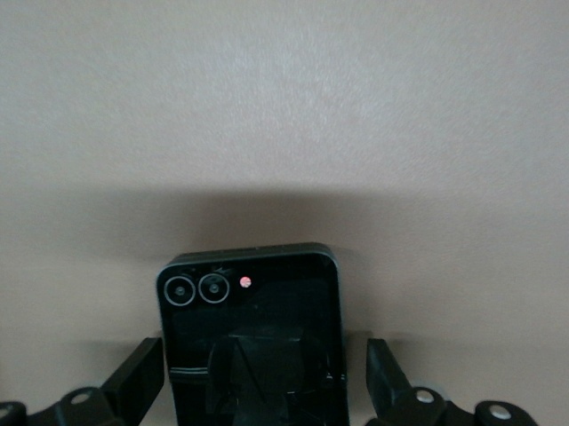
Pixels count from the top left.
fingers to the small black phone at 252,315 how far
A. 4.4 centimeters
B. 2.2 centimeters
A. 4.4 centimeters
